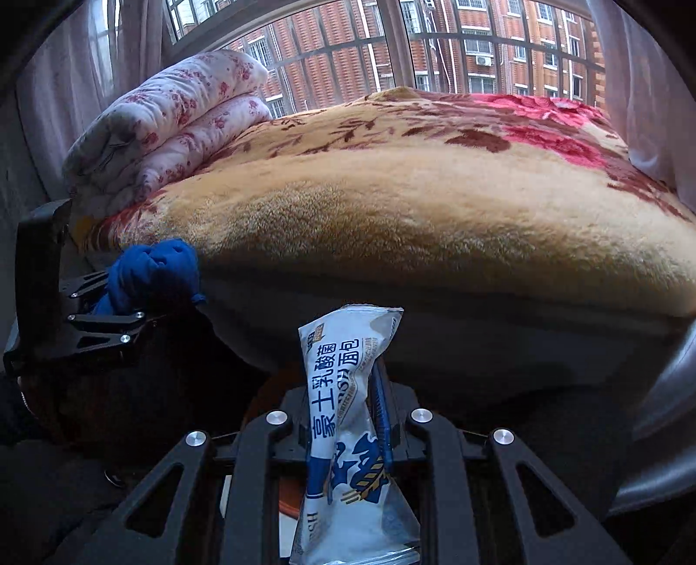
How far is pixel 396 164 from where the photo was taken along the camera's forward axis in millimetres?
211

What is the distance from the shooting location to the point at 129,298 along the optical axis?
14.5 cm

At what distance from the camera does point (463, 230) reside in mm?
153

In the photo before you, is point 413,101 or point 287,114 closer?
point 413,101

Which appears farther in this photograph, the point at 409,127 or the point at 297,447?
the point at 409,127

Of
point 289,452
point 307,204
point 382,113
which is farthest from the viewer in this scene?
point 382,113

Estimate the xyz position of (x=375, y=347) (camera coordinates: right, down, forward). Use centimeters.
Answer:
(0.9, 1.7, 10.0)

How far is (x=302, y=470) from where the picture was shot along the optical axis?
7.1 cm

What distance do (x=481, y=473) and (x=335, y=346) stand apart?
0.231ft

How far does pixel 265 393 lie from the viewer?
0.364 m

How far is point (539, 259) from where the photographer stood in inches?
5.31

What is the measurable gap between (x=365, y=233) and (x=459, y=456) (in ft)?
0.488

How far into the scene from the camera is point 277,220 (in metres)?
0.208

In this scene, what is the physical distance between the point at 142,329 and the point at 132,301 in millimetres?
27

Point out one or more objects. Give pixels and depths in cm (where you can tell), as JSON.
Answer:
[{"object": "cloth", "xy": [152, 270], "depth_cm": 14.4}, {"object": "barred window", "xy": [435, 48]}]

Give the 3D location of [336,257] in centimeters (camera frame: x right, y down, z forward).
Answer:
(-1.0, -3.2, 19.1)

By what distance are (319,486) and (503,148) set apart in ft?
1.359

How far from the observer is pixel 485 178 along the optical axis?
0.577ft
